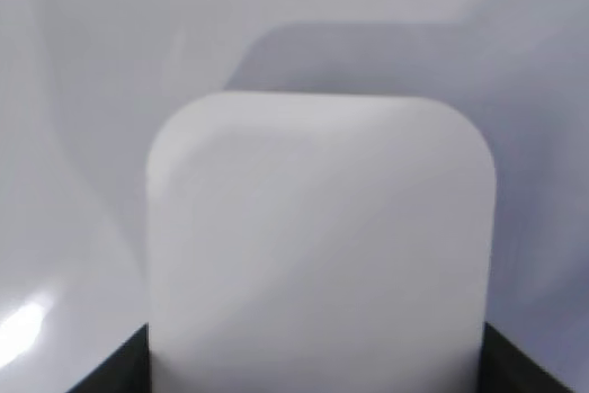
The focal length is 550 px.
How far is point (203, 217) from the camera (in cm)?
9.7
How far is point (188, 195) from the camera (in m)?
0.096
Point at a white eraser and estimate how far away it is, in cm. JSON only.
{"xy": [320, 280], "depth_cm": 9.9}
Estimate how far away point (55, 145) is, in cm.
13.5
